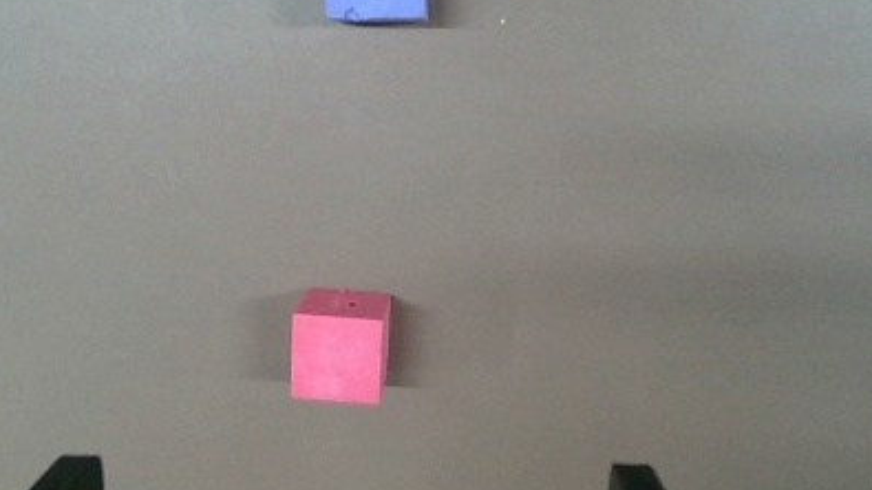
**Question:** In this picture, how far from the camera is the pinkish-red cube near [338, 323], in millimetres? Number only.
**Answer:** 561

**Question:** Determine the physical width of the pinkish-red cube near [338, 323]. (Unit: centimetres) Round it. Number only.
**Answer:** 6

